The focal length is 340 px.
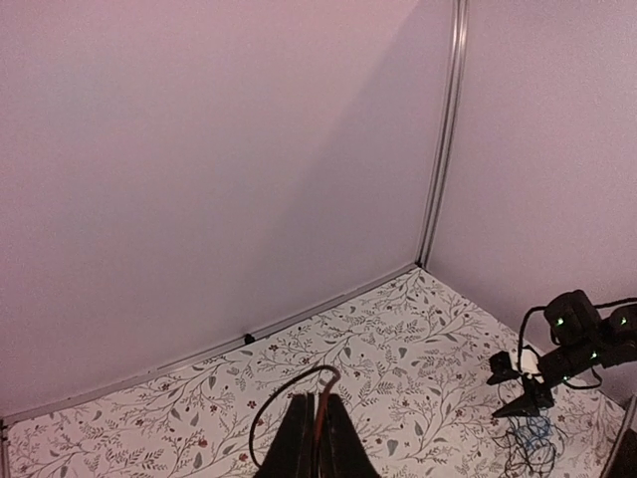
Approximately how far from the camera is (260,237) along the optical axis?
63.4 cm

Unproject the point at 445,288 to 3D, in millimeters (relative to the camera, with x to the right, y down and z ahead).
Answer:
(353, 147, 871)

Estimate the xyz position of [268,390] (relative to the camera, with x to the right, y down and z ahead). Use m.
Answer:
(-0.088, 0.292, 0.586)

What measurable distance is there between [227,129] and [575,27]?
2.348 ft

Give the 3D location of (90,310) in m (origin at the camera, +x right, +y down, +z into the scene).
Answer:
(-0.384, 0.129, 0.482)

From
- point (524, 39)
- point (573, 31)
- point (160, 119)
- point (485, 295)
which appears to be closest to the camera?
point (160, 119)

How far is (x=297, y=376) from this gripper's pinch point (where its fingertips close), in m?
0.564

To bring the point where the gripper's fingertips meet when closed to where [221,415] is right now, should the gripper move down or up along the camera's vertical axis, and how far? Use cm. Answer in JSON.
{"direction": "down", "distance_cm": 27.1}

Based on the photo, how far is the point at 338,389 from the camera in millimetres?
596

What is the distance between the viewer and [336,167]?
66.8cm

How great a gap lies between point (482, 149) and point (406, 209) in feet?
0.824

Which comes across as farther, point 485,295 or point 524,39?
point 485,295

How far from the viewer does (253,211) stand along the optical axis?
0.600 m

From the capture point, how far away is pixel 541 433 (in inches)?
18.58

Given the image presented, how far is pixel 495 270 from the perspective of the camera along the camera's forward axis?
0.802m

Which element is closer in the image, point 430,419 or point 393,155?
point 430,419

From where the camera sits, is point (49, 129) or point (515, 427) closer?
point (49, 129)

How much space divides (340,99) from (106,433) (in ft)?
2.473

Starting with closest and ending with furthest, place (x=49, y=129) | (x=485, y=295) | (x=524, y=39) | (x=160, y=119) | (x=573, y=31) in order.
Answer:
(x=49, y=129) → (x=160, y=119) → (x=573, y=31) → (x=524, y=39) → (x=485, y=295)

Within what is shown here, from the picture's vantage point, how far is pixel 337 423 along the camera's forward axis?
0.075 metres

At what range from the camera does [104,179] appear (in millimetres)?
422

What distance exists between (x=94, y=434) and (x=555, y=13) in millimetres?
1219

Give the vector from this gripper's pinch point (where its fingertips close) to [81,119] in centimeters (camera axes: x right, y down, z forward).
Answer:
(-31.7, -20.8, 27.3)

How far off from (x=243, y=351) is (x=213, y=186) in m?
0.348

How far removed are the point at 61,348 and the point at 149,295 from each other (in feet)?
0.675

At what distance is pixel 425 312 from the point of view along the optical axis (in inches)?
31.10

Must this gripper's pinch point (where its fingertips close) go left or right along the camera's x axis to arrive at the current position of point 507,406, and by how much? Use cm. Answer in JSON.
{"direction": "right", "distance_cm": 30.4}
